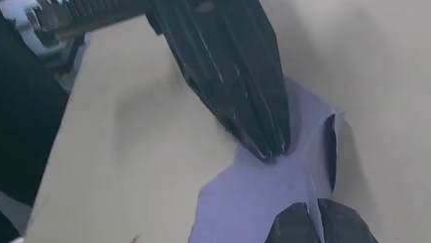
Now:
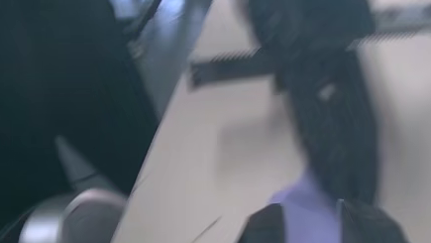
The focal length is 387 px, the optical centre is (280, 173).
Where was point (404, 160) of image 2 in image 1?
[326, 81]
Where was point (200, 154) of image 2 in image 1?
[98, 136]
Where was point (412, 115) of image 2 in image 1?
[328, 35]
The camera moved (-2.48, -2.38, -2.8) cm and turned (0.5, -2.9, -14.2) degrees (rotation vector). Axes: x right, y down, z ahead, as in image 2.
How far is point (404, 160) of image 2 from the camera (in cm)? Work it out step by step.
Match in image 1: (326, 81)
Lens distortion: small
Without the rotation = (326, 81) rotated by (-0.5, 2.9, 14.2) degrees = (367, 100)
Disparity in y = 100 - 160 = -60 px
Pixels from centre = 100 - 173 = -73 px
Depth = (focal length * move down - pixels from centre * move ahead) / disparity = (387 * (-2.38) - (-73) * (-2.8)) / (-60) = (-921.06 - 204.4) / (-60) = -1125.46 / (-60) = 18.8 cm
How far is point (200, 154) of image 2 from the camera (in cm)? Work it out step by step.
Match in image 1: (98, 136)
Lens distortion: small
Without the rotation = (98, 136) rotated by (-0.5, 2.9, 14.2) degrees = (135, 100)
Disparity in x = 135 - 200 = -65 px
Pixels from centre = 135 - 280 = -145 px
Depth = (focal length * move right - pixels from centre * move ahead) / disparity = (387 * (-2.48) - (-145) * (-2.8)) / (-65) = (-959.76 - 406) / (-65) = -1365.76 / (-65) = 21.0 cm
